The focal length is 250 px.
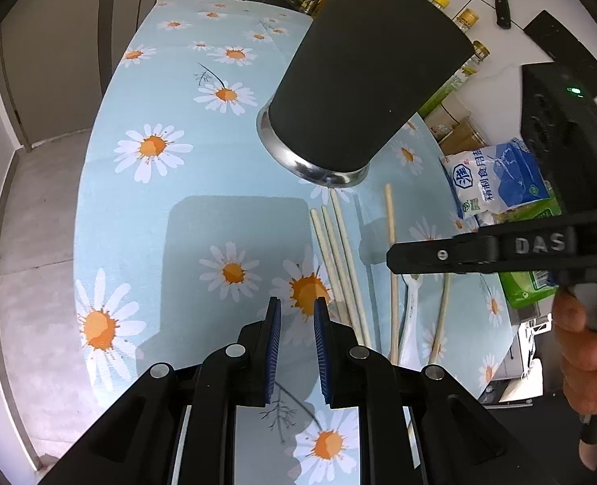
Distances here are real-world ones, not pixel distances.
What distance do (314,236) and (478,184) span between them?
29.1 cm

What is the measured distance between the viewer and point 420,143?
0.328m

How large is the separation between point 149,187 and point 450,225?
0.318 metres

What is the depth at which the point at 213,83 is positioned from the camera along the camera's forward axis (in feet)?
0.677

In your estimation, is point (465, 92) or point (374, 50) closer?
point (374, 50)

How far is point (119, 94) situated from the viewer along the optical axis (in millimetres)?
158

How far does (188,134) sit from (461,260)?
202mm

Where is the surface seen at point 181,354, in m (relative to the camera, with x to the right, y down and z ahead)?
(-0.064, 0.061, 0.115)

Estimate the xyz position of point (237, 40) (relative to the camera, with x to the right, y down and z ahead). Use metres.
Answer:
(-0.090, -0.297, 0.266)

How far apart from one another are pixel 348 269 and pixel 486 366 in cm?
23.4

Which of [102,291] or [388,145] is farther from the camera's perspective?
[388,145]

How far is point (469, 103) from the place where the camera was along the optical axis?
32.4 cm

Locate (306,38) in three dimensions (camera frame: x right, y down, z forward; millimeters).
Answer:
(5, -145, 131)

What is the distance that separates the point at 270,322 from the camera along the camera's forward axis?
0.098 metres

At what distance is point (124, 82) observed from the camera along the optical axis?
16.5 centimetres

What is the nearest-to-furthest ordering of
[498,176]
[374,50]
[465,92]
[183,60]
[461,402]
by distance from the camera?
[461,402], [374,50], [183,60], [498,176], [465,92]

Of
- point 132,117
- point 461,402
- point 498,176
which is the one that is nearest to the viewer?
point 461,402

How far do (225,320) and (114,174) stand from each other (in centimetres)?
12.9

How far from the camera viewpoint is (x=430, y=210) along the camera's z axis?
261 mm

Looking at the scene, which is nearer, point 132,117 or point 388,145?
point 132,117

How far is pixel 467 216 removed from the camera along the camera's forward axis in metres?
0.295

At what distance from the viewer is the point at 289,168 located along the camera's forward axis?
195 millimetres

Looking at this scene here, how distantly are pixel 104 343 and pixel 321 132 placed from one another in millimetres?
197
